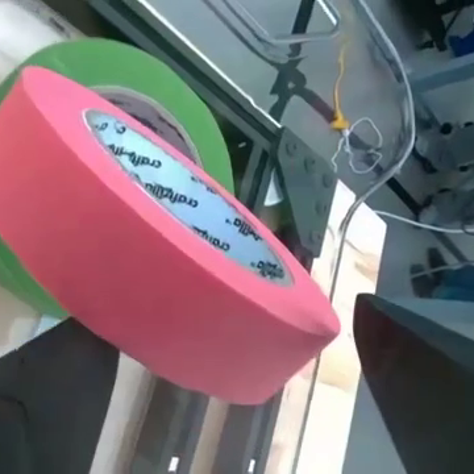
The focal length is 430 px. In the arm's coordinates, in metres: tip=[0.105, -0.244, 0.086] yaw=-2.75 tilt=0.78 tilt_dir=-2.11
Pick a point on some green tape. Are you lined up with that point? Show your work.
Green tape: at (178, 99)
Where the gripper would land if it went straight down: (79, 293)
Gap right in the image ≈ 0.034 m
Gap up in the image ≈ 0.089 m
Image right, in the arm's axes = (cos(yaw), sin(yaw)) = (cos(-2.75), sin(-2.75)) = (-0.924, -0.382)
Image up, in the arm's axes = (-sin(yaw), cos(yaw)) = (0.382, -0.924)
Move = gap right · image right + gap up · image up = 0.034 · (-0.924, -0.382) + 0.089 · (0.382, -0.924) = (0.003, -0.095) m
Target = tip + move = (0.105, -0.244) + (0.003, -0.095) = (0.108, -0.339) m
Length of the move = √(0.003² + (-0.095)²) = 0.095 m
Lined up (within 0.02 m)? 0.095 ≥ 0.02, so no
